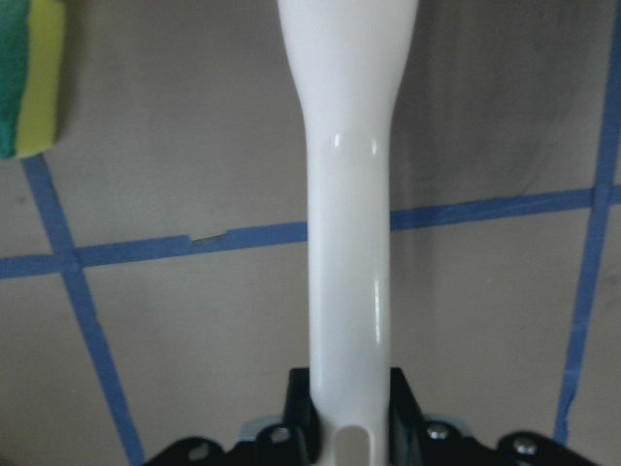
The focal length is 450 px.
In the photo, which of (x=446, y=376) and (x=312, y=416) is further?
(x=446, y=376)

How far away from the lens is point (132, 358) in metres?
0.22

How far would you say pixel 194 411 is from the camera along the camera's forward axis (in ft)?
0.78

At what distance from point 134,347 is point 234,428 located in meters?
0.07

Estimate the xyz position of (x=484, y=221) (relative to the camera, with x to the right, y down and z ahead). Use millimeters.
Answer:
(78, -4, 209)

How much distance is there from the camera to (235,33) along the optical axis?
0.553ft

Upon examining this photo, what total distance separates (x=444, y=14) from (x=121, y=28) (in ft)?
0.40

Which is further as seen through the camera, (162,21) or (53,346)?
(53,346)

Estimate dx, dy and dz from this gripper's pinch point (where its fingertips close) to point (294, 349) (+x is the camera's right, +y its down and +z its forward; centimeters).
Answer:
(-2.2, 0.1, 6.9)

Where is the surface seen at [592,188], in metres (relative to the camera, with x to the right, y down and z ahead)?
(0.128, -0.019, 0.207)

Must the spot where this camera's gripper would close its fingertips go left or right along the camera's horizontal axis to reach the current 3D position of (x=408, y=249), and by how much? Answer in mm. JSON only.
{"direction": "right", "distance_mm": 32}

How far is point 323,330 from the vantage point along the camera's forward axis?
12.2cm

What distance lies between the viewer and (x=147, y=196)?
190mm

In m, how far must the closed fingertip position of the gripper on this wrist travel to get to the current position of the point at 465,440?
0.06

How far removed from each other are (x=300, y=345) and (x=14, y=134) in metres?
0.15

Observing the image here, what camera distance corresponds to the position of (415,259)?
0.701 ft

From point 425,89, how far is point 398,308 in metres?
0.10

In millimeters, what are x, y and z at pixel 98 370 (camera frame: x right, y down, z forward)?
(-108, 70, 223)

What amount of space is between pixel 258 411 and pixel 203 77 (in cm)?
17.2

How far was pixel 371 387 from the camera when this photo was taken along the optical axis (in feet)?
0.41

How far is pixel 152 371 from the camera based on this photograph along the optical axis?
8.89 inches

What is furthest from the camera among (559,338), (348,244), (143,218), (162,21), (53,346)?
(559,338)

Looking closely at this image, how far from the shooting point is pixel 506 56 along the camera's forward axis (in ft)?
0.59

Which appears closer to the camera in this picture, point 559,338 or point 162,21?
point 162,21

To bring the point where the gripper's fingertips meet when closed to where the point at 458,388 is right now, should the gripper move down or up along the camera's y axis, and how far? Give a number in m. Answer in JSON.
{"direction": "down", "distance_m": 0.028}

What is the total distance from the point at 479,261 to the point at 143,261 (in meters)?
0.16

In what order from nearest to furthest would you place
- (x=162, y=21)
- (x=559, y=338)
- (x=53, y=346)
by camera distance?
1. (x=162, y=21)
2. (x=53, y=346)
3. (x=559, y=338)
